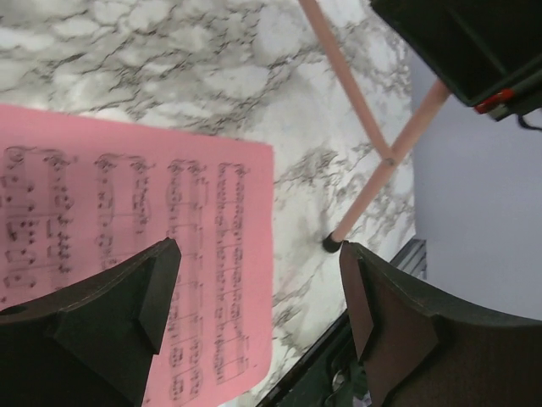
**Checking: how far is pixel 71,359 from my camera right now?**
7.1 cm

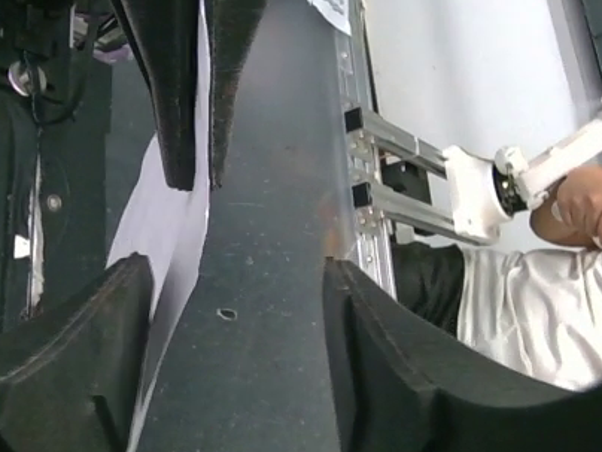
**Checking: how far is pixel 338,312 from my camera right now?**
13.3 cm

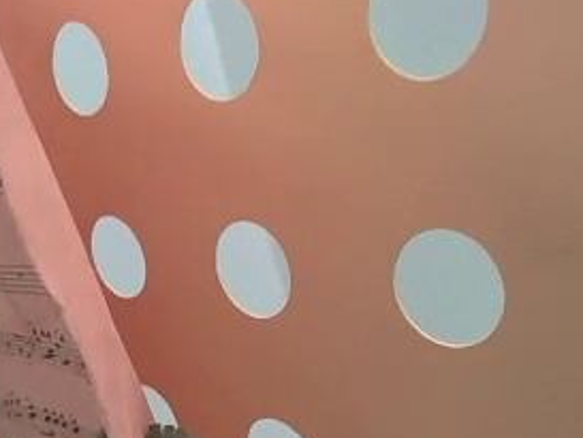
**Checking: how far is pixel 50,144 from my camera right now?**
19.4 cm

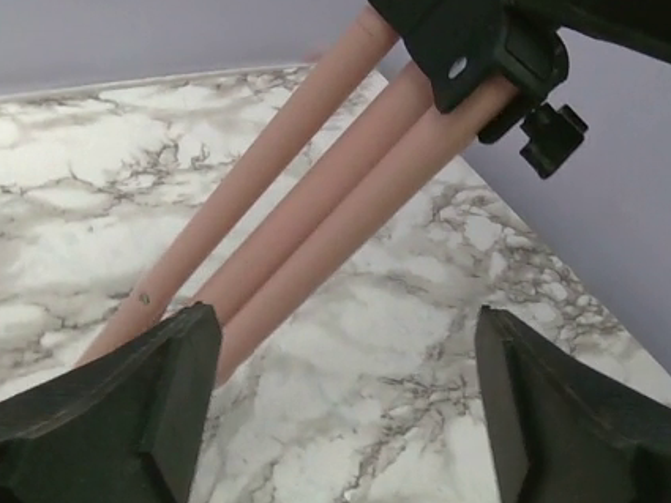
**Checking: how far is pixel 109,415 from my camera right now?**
9.4 cm

